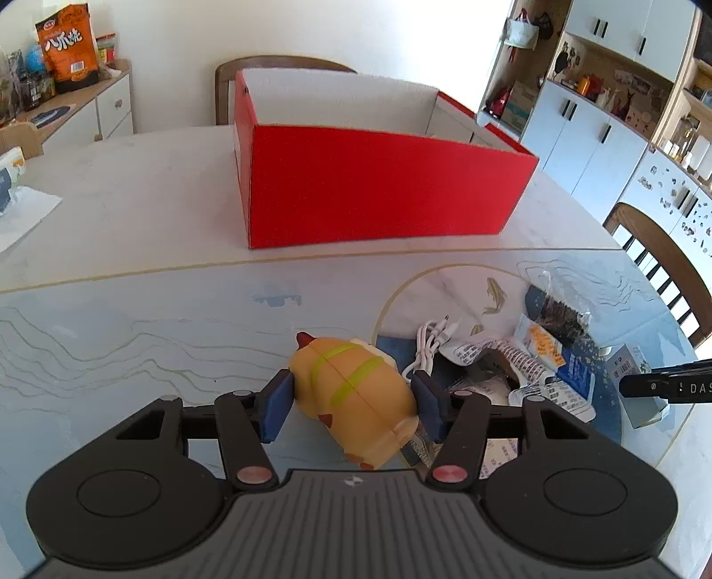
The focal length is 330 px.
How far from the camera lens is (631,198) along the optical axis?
4.708 ft

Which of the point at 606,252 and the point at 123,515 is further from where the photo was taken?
the point at 606,252

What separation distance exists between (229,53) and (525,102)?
2.33 m

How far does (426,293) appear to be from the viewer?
0.27 meters

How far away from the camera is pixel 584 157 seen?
1.70 m

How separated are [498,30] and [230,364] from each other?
141.8cm

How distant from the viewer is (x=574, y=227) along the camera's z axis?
45.1cm

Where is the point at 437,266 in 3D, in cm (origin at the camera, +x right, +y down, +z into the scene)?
(7.8, -2.8, 29.8)

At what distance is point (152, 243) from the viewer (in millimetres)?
249

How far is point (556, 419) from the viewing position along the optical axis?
0.08 meters

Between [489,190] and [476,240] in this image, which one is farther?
[476,240]

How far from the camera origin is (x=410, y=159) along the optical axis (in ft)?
0.78

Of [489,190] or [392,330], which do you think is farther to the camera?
[489,190]

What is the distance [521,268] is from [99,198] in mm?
472

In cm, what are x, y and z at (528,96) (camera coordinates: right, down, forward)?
(140.3, -158.3, 202.0)

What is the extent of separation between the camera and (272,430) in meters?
0.10

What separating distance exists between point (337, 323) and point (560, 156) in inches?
97.24
